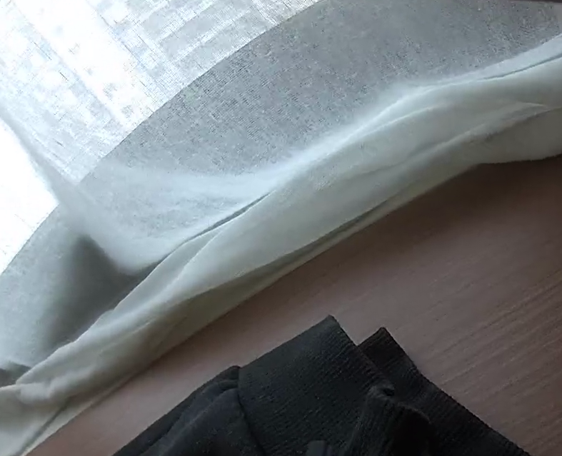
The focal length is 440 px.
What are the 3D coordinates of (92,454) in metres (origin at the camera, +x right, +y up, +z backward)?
(-0.133, -0.140, -0.244)

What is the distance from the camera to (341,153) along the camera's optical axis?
221 millimetres

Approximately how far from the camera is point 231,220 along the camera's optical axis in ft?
0.85

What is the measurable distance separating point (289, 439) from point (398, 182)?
0.472ft

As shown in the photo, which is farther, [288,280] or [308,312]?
[288,280]

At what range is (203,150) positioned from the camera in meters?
0.24

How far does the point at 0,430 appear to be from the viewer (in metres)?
0.36

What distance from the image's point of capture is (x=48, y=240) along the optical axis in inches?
12.45

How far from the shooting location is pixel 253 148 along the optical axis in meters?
0.24

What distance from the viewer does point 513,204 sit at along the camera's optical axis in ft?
0.61

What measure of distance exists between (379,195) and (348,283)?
5.0 cm

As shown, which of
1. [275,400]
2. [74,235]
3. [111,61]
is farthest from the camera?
[74,235]

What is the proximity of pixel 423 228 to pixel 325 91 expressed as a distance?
8.5cm

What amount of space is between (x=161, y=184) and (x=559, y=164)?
0.22m

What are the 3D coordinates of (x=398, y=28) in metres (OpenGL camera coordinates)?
(0.051, 0.099, -0.192)

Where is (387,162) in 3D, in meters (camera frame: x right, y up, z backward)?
(0.053, 0.035, -0.217)

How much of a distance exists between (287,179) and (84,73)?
14.0cm

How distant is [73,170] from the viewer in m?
0.27

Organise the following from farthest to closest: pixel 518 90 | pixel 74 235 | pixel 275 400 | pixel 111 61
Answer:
1. pixel 74 235
2. pixel 111 61
3. pixel 518 90
4. pixel 275 400

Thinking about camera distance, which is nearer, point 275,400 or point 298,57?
point 275,400

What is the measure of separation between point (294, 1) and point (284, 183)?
3.86 inches

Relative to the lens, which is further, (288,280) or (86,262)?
(86,262)

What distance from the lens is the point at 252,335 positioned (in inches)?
9.01
